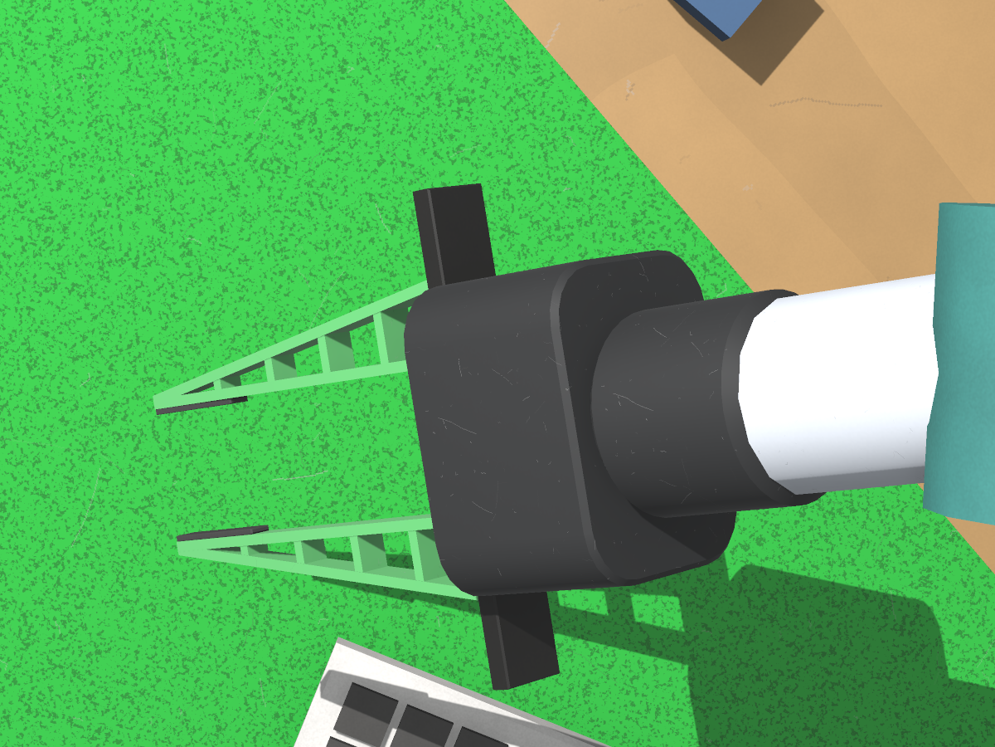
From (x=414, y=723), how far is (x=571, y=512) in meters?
0.255

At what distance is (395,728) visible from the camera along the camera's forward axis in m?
0.847

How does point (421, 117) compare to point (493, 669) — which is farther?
point (421, 117)

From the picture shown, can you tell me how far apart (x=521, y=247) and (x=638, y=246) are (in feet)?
0.122

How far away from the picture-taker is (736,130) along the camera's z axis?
0.844m

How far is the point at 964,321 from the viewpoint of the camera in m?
0.532

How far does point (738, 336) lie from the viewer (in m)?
0.582

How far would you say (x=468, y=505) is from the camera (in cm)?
62.7

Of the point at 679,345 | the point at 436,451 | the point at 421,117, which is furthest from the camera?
the point at 421,117

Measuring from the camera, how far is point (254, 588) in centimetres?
85.7

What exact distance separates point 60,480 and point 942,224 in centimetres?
39.5

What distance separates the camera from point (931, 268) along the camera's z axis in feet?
2.781

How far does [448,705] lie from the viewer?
2.777ft

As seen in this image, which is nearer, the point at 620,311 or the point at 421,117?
the point at 620,311

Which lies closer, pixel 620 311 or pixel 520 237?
pixel 620 311

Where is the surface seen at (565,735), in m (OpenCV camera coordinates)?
(0.022, 0.116, 0.849)

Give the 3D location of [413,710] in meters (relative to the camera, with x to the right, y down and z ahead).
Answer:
(-0.027, 0.108, 0.844)

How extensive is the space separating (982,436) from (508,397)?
12.7 centimetres

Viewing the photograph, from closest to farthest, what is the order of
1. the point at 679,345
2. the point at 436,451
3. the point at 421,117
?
the point at 679,345, the point at 436,451, the point at 421,117

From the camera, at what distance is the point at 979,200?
33.30 inches

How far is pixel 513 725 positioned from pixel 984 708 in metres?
0.154

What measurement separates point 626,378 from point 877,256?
269 mm

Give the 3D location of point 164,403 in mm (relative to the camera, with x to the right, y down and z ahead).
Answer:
(-93, 8, 735)
